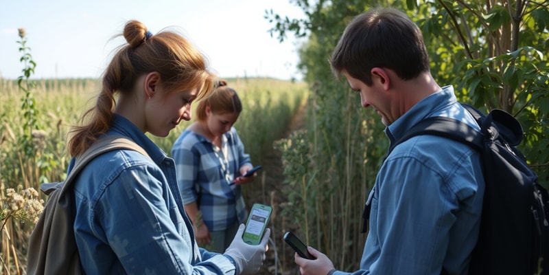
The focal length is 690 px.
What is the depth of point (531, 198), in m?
1.372
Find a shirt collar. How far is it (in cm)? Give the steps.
Location: (421, 112)
Endpoints: (387, 135), (453, 90)
Apparent size = √((453 − 387)² + (135 − 90)²) = 80 px
True size ≈ 17.5 cm
Distance = focal length × true size ÷ apparent size = 690 × 17.5 ÷ 80 = 150.9 cm
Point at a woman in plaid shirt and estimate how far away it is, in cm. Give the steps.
Location: (214, 170)
Endpoints: (214, 251), (219, 82)
Apparent size = √((219 − 214)² + (251 − 82)²) = 169 px
True size ≈ 67.3 cm
Distance = focal length × true size ÷ apparent size = 690 × 67.3 ÷ 169 = 274.8 cm
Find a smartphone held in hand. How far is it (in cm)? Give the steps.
Location: (257, 223)
Endpoints: (248, 243), (264, 205)
Apparent size = √((264 − 248)² + (243 − 205)²) = 41 px
True size ≈ 11.5 cm
Distance = focal length × true size ÷ apparent size = 690 × 11.5 ÷ 41 = 193.5 cm
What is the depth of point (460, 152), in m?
1.400
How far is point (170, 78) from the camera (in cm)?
161.0
